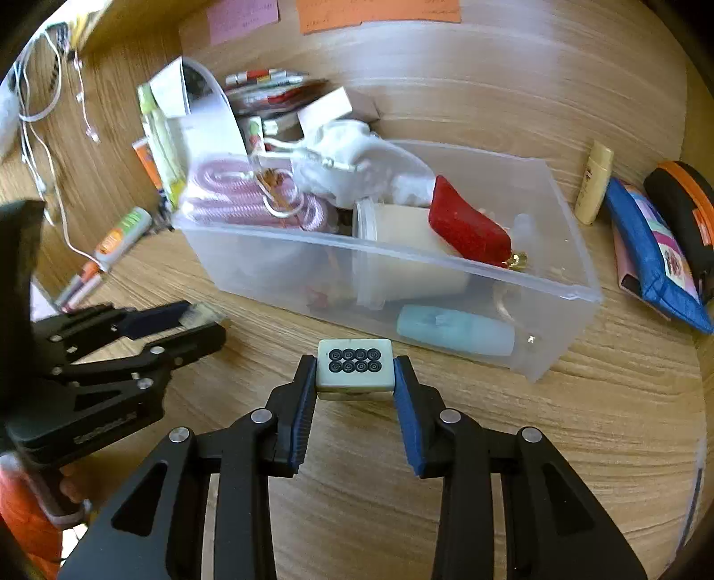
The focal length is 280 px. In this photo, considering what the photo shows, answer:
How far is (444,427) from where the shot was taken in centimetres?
7.1

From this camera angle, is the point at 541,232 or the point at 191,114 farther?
the point at 191,114

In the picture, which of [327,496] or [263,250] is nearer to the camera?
[327,496]

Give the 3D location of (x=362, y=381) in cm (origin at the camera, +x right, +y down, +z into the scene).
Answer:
(0.4, 3.5, 11.0)

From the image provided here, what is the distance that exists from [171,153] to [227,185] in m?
0.255

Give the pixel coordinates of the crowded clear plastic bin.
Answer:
(575, 294)

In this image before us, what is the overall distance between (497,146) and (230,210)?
30.8cm

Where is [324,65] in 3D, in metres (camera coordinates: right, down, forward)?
(-0.039, -0.312, 0.274)

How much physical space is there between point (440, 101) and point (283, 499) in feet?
1.310

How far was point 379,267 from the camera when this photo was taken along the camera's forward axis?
124 millimetres

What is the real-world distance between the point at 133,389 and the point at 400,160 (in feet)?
0.628

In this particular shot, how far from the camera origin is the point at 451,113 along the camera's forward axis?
10.54 inches

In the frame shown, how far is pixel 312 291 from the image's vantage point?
0.164 metres

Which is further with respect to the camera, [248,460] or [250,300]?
[250,300]

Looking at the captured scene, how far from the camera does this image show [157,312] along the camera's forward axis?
15.4 centimetres

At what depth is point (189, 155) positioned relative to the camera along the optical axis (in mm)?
318

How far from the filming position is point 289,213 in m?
0.172

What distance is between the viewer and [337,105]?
9.93 inches
